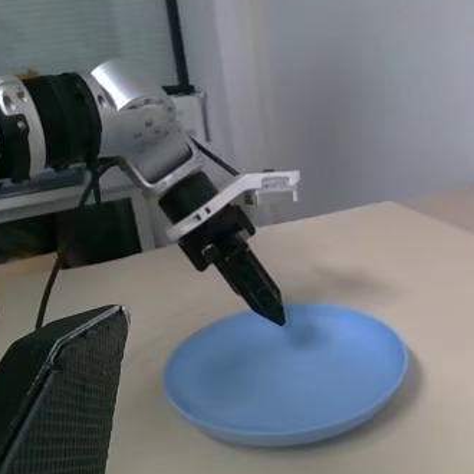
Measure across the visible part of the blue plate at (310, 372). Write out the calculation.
Real size ≈ 18.4 cm
Edge pixels: (167, 394), (407, 358)
Size in the image = √((407 − 167)² + (394 − 358)²) = 243 px
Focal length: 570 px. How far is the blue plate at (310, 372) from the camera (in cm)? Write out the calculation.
Depth = focal length × real size / size in the image = 570 × 18.4 / 243 = 43.2 cm
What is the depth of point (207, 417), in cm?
40.6
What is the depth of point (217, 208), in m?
0.478
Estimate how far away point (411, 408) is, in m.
0.398
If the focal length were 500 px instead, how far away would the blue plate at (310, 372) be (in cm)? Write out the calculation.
Depth = focal length × real size / size in the image = 500 × 18.4 / 243 = 37.9 cm
